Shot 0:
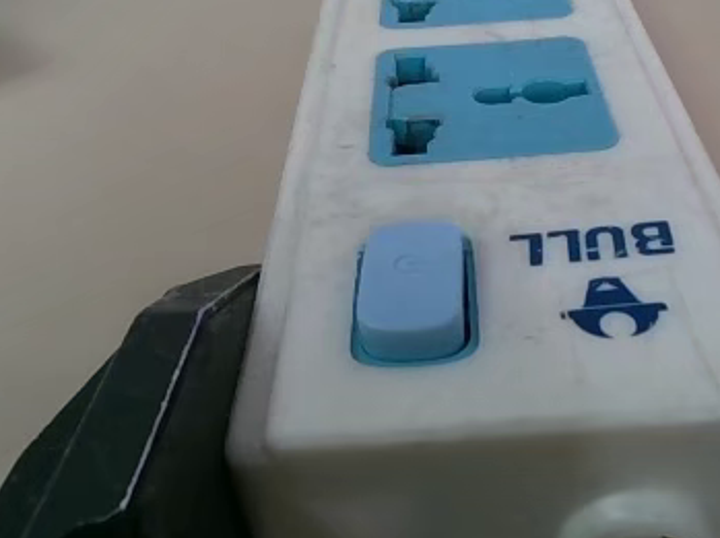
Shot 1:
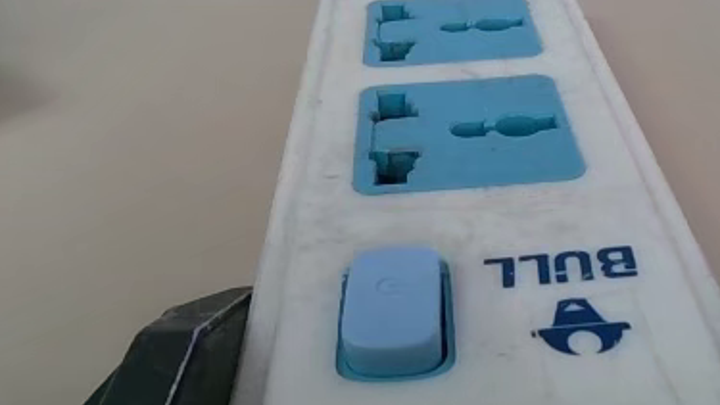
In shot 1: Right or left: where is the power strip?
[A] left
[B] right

[B] right

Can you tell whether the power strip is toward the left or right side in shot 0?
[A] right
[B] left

[A] right

